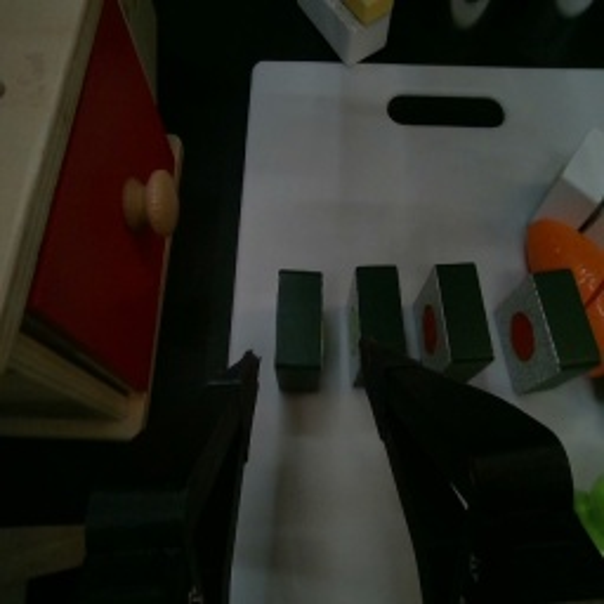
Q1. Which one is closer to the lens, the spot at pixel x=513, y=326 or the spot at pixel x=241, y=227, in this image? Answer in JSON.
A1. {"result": "spot at pixel x=513, y=326"}

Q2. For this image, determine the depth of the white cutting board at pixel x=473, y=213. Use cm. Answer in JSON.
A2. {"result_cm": 22.7}

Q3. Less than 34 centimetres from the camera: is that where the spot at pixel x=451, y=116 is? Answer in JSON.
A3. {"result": true}

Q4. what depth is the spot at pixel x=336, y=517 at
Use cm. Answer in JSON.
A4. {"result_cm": 17.9}

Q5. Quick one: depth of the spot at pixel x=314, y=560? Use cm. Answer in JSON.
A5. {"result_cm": 17.4}

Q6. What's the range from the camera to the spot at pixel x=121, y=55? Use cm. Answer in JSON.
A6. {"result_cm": 16.3}

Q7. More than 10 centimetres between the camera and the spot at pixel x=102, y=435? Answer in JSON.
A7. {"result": true}

